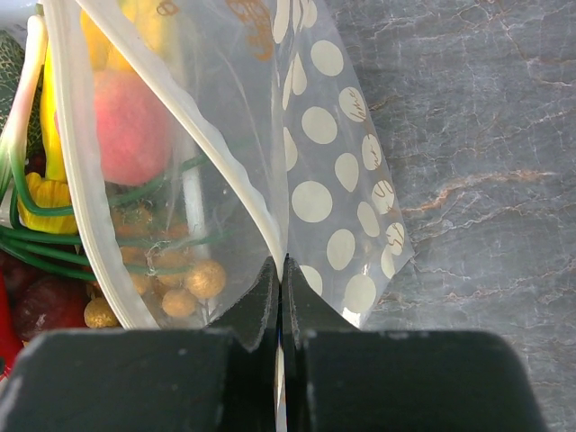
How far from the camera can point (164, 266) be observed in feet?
0.599

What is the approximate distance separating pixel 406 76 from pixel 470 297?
0.221 metres

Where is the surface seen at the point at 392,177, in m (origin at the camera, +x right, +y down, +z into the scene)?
(0.104, -0.038, 0.342)

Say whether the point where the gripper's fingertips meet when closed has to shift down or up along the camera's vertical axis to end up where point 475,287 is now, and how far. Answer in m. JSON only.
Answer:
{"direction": "down", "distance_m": 0.048}

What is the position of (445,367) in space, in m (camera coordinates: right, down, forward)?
(0.015, 0.014, 0.032)

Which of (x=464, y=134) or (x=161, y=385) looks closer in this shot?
(x=161, y=385)

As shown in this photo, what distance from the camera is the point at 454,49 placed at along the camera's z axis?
1.064 ft

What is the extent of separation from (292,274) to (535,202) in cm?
30.9

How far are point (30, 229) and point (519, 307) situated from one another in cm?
42.5

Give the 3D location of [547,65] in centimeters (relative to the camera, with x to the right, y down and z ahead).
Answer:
(23.5, -13.6, 31.3)

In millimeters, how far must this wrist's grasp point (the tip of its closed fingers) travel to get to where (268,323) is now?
68

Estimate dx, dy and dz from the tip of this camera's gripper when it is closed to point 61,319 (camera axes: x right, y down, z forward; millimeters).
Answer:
(-163, 54, 107)

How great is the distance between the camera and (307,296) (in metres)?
0.099

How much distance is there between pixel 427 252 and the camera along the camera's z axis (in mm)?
343

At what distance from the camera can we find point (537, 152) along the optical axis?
32.0cm

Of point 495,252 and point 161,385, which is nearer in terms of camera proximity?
point 161,385

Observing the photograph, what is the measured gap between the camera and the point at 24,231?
0.832 ft

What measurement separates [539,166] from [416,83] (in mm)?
136

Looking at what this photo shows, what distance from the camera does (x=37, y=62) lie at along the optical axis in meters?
0.254

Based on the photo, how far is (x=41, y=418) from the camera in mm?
29

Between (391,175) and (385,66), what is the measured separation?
0.105 metres

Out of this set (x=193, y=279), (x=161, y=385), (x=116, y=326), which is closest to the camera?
(x=161, y=385)

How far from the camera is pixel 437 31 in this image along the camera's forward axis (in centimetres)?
32.6

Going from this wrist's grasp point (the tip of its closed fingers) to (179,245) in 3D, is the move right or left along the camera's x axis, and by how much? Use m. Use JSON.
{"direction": "left", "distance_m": 0.055}

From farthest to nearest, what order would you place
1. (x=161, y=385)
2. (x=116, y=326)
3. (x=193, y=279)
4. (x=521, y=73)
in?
(x=521, y=73) → (x=116, y=326) → (x=193, y=279) → (x=161, y=385)

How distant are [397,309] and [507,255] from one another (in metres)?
0.115
